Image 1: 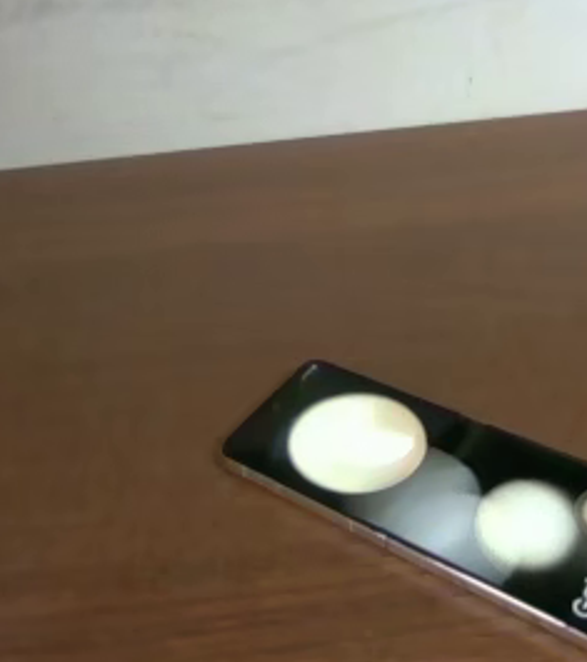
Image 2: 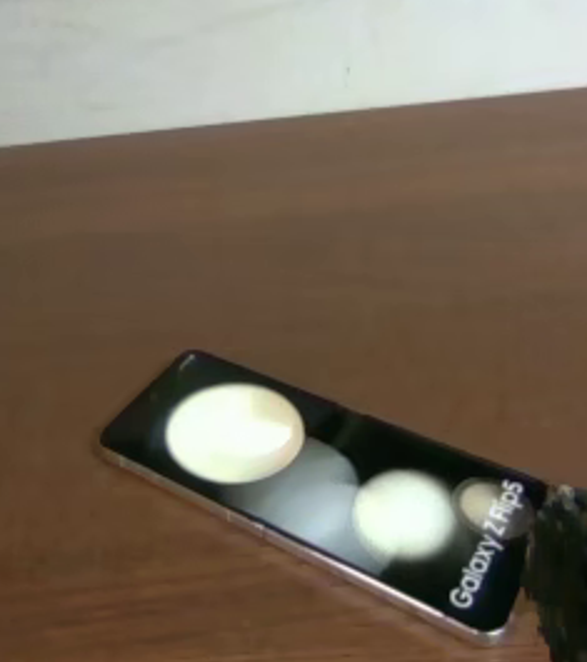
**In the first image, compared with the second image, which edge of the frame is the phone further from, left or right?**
left

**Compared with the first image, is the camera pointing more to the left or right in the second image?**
right

